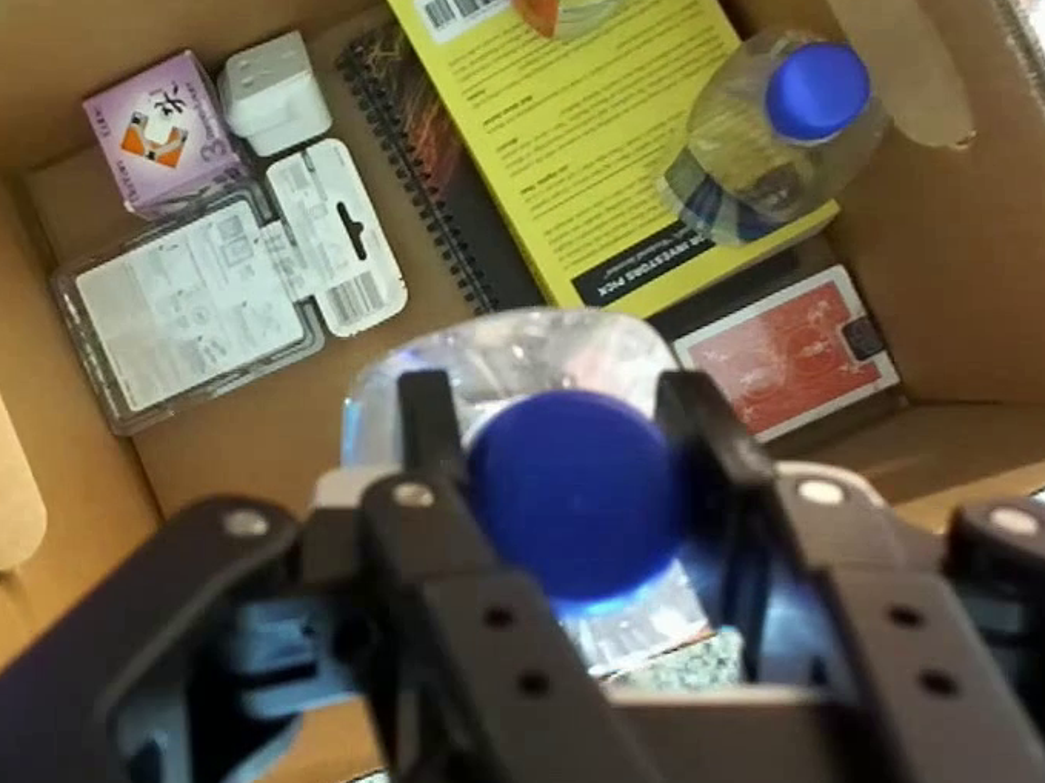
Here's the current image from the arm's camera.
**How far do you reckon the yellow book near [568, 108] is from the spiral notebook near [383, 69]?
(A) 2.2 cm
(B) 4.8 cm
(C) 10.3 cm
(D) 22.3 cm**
C

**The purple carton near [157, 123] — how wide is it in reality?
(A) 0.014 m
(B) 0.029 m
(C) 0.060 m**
C

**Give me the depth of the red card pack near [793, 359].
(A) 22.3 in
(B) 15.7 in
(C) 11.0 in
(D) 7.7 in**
A

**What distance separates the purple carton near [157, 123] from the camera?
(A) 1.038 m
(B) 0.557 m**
B

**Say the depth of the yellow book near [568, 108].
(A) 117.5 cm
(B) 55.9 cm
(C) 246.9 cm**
B

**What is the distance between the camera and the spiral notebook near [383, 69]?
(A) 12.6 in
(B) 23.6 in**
B

